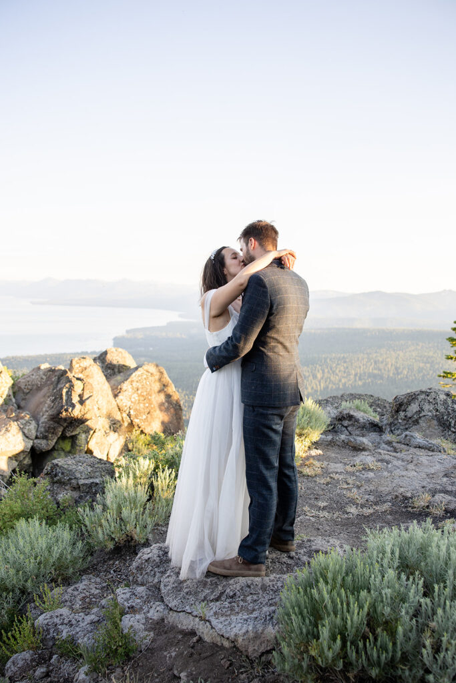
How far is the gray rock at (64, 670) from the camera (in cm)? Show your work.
Edges: (49, 668), (79, 668)
Real size ≈ 19.2 cm
Size in pixels = 79 − 49 = 30 px
Focal length ≈ 420 px
Distance = focal length × real size / size in pixels = 420 × 19.2 / 30 = 268.8 cm
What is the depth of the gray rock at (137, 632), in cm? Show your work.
Edges: (138, 614), (138, 650)
Real size ≈ 24.0 cm
Size in pixels = 650 − 614 = 36 px
Distance = focal length × real size / size in pixels = 420 × 24.0 / 36 = 280.0 cm
